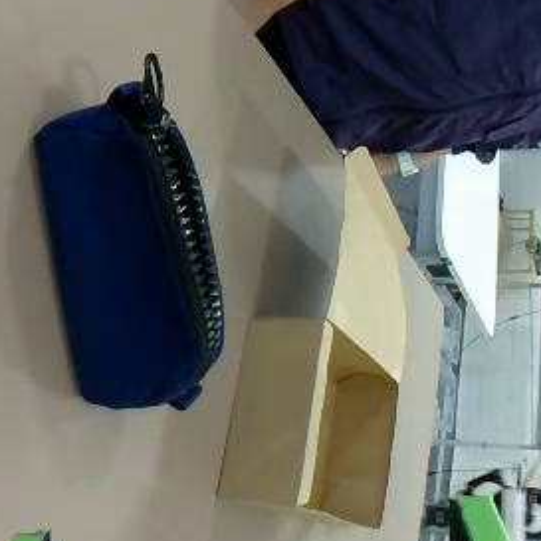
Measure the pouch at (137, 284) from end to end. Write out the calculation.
Real span ≈ 20.5 cm
Edges: (103, 103), (161, 405)
Span in the image = sqrt((161 - 103)^2 + (405 - 103)^2) = 308 px
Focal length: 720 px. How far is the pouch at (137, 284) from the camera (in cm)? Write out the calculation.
Distance from the camera = focal length * real span / span in the image = 720 * 20.5 / 308 = 47.9 cm
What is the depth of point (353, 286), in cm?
73.5
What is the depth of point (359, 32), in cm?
81.5
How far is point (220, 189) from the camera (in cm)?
66.9
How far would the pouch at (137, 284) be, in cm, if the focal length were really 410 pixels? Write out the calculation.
Distance from the camera = focal length * real span / span in the image = 410 * 20.5 / 308 = 27.3 cm
